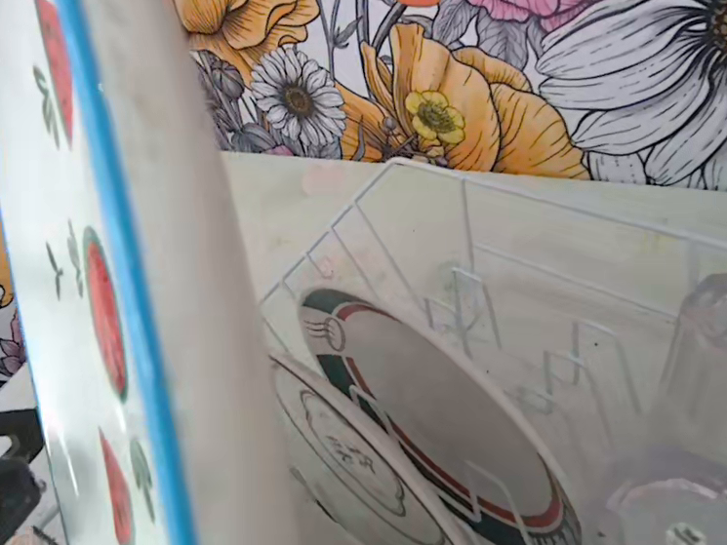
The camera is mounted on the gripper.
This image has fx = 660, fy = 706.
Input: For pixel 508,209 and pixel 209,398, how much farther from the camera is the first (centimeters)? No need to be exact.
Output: 52
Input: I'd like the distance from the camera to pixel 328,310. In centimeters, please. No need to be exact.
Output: 37
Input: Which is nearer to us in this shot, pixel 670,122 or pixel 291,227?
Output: pixel 670,122
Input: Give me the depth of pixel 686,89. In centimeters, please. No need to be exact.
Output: 51
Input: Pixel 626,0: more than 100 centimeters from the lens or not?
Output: nope
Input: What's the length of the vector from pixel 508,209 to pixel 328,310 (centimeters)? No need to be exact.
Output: 27
